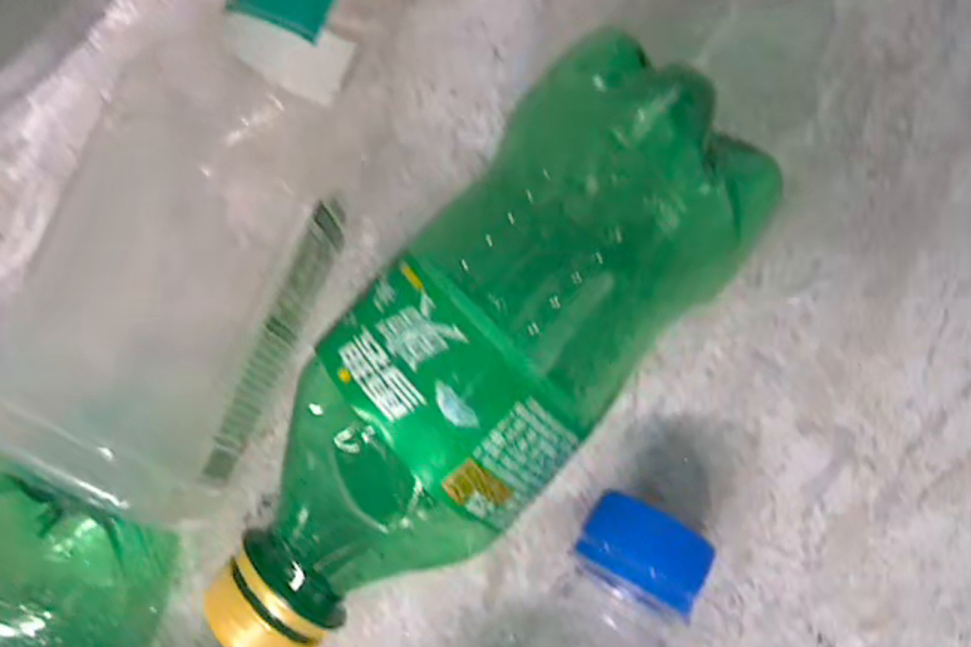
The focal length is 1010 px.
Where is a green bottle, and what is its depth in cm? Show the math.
Position in the image: (481, 353)
Endpoints: (226, 646), (713, 90)
Apparent size = √((713 − 226)² + (646 − 90)²) = 739 px
Real size ≈ 16.1 cm
Depth = focal length × real size / apparent size = 1010 × 16.1 / 739 = 22.0 cm
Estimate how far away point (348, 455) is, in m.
0.221
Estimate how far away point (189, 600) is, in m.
0.285
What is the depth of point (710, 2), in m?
0.265
